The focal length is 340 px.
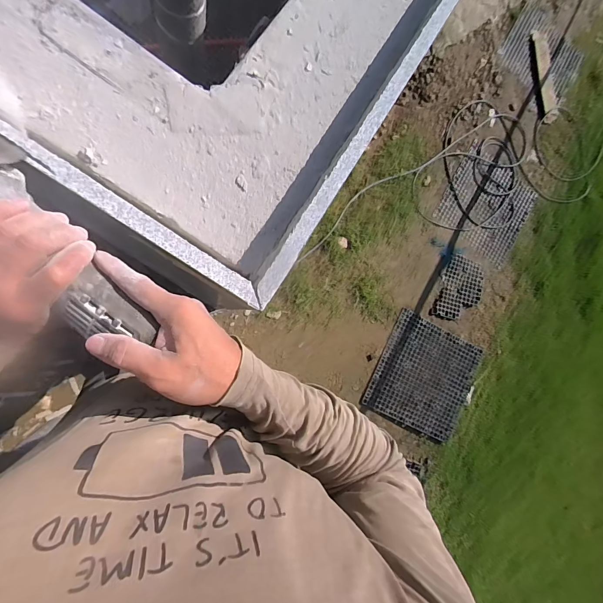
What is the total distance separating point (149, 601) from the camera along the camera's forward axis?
0.159 meters

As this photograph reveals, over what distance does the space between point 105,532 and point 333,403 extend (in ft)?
0.706

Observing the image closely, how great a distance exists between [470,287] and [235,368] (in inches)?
63.43

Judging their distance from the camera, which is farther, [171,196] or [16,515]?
[171,196]

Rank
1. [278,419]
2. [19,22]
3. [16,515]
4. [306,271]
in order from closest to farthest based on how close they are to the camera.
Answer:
[16,515] → [278,419] → [19,22] → [306,271]

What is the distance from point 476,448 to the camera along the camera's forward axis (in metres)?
1.632

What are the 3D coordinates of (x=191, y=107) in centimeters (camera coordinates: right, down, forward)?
(-12.1, -21.5, 37.4)

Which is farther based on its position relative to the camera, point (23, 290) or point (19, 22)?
point (19, 22)

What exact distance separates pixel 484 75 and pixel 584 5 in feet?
2.208

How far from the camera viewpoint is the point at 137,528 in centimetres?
19.2

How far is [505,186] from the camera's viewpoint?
1.638 meters

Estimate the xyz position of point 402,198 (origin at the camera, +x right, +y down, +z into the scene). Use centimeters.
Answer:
(46.0, -47.2, 154.6)

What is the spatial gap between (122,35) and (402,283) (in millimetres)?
1381

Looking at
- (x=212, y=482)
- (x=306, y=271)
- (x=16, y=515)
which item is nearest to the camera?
(x=16, y=515)

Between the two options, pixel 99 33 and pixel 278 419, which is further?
pixel 99 33

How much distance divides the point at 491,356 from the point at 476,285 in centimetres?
35.0

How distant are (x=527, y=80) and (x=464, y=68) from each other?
1.189ft

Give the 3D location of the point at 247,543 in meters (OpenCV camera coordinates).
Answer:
(-0.032, 0.141, 0.198)

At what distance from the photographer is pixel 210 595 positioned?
166mm

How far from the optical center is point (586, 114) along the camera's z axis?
1625 millimetres

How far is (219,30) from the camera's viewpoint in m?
0.682

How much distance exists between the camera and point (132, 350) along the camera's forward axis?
250 millimetres

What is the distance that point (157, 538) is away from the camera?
189mm
